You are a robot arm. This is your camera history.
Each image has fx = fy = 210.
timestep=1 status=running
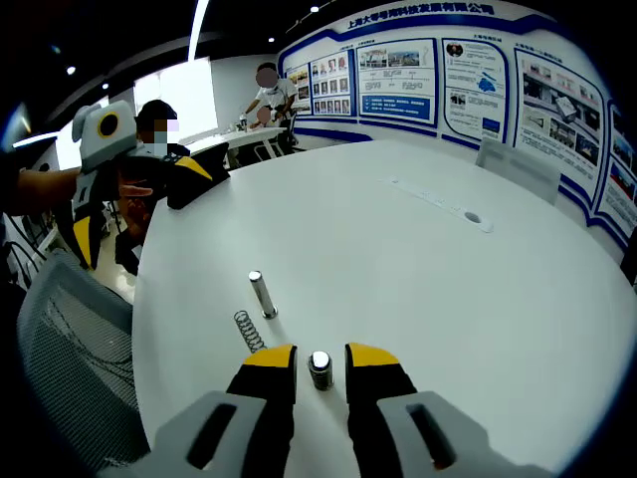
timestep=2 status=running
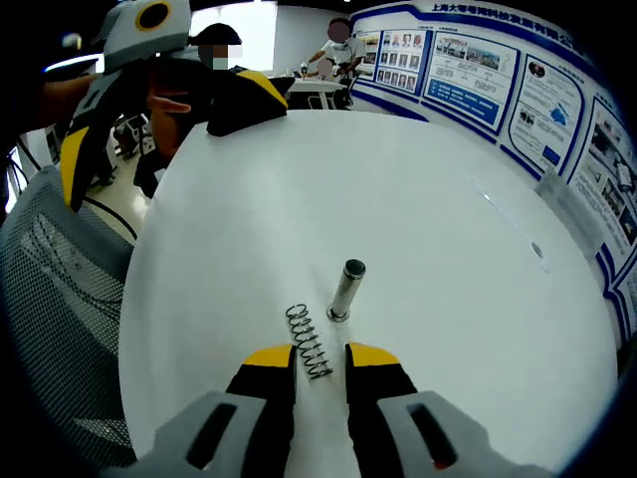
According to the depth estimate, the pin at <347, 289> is 11.4 centimeters from the camera.
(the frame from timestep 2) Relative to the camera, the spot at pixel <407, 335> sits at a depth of 14.0 centimeters.
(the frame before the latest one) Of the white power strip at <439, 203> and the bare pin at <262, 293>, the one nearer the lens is the bare pin.
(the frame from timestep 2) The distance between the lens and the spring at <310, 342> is 13.1 centimeters.
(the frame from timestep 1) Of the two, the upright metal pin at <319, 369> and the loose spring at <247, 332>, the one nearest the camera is the upright metal pin.
